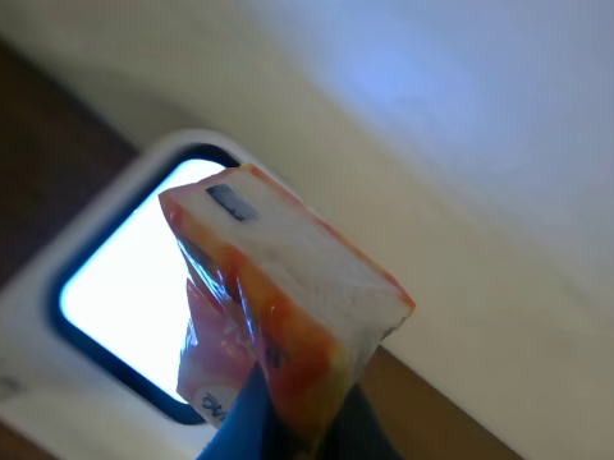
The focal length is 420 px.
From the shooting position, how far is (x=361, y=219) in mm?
228

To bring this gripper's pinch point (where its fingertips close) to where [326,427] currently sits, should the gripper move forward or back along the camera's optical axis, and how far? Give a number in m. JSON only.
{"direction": "back", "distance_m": 0.023}

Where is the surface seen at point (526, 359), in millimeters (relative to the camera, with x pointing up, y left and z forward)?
(-78, -132, 251)

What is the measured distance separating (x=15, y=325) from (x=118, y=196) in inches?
2.07

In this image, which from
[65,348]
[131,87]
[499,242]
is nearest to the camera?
[65,348]

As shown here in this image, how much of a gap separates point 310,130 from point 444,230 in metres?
0.084

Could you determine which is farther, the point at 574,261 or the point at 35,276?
the point at 574,261

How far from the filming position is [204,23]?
0.613ft

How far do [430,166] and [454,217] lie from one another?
31 millimetres

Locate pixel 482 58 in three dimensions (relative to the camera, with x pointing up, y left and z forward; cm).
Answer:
(6.3, -6.4, 15.2)

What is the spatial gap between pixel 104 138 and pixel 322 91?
0.136 m

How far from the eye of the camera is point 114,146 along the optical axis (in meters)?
0.239

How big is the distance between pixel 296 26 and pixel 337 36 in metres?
0.018

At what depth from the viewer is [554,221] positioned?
0.603 feet

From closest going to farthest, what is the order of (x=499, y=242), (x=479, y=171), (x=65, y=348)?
1. (x=65, y=348)
2. (x=479, y=171)
3. (x=499, y=242)

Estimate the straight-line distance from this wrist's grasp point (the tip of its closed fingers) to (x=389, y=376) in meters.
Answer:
0.200

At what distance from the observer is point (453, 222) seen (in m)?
0.206

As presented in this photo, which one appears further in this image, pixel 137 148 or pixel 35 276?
pixel 137 148

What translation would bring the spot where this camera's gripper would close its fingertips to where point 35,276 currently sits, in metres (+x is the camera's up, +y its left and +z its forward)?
(0.019, 0.087, 0.038)

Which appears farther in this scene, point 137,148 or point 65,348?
point 137,148

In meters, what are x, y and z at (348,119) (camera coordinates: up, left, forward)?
(0.051, -0.019, 0.190)

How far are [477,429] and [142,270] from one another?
0.890ft

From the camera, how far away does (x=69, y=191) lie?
0.705ft

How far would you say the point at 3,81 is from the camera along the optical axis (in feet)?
0.722

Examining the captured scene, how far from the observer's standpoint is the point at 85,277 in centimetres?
13.7

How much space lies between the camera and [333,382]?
2.67 inches

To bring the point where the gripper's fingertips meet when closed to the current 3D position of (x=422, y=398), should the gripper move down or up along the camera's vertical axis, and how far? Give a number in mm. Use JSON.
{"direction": "down", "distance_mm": 80}
